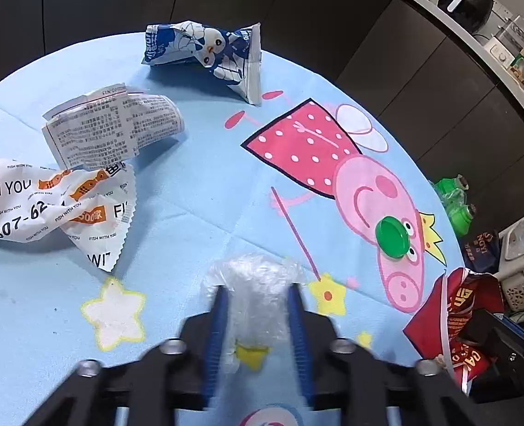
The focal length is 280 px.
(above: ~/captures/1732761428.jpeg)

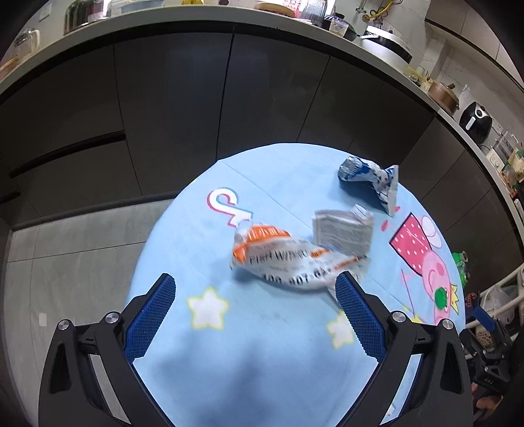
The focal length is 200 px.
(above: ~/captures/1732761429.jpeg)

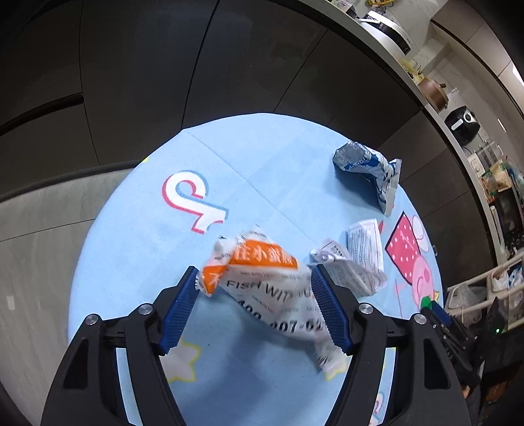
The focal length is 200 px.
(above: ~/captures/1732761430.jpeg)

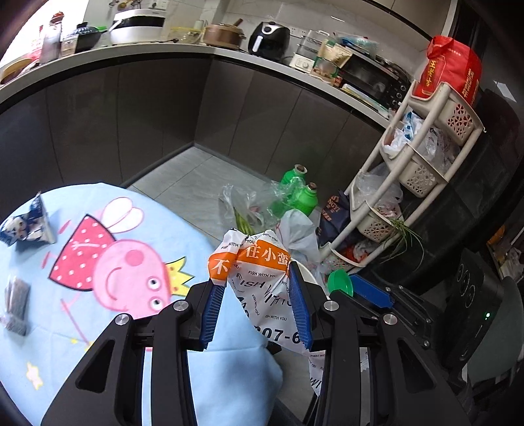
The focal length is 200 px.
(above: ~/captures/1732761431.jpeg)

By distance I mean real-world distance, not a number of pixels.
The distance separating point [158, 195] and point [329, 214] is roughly 36 inches.
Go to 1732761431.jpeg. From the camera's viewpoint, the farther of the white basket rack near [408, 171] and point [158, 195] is point [158, 195].
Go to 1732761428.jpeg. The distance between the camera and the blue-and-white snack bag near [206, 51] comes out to 8 inches.
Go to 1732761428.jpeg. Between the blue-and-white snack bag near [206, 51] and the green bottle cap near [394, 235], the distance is 9 inches.
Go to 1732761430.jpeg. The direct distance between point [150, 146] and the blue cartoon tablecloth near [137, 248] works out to 27 inches.
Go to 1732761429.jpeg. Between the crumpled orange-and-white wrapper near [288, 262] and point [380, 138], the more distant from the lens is point [380, 138].
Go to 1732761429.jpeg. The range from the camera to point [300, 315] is 7 inches.
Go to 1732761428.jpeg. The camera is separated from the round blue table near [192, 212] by 7 inches.
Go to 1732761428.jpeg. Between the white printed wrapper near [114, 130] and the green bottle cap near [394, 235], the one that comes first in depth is the white printed wrapper.
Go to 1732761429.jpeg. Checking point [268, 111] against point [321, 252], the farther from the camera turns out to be point [268, 111].
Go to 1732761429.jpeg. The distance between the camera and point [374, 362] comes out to 6 inches.
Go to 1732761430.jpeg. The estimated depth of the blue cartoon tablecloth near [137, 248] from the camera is 5 inches.
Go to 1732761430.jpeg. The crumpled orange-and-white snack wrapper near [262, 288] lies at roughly 4 inches from the camera.
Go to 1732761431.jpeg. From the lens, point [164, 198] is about 41 inches away.
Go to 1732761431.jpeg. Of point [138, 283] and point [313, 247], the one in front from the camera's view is point [138, 283].
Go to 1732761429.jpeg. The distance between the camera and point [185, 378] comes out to 5 inches.
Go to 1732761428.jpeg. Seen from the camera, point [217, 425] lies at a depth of 5 inches.
